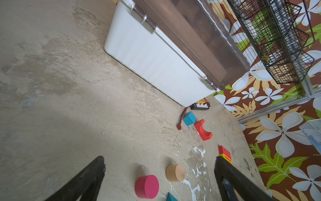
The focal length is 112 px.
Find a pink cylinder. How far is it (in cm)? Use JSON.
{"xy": [147, 186], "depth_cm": 17.7}
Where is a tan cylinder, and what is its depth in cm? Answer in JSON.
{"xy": [175, 172], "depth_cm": 22.5}
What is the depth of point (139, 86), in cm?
31.3
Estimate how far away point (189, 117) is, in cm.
36.0
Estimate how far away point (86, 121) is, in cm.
18.9
